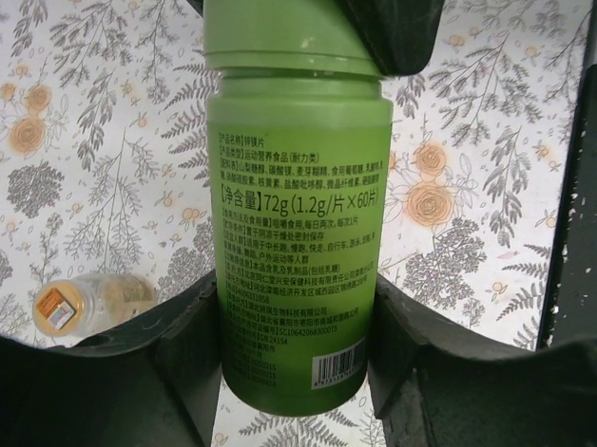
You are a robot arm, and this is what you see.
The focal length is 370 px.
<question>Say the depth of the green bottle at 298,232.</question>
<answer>8.6 centimeters</answer>
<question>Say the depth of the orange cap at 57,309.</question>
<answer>25.3 centimeters</answer>
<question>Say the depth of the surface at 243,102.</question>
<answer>8.0 centimeters</answer>
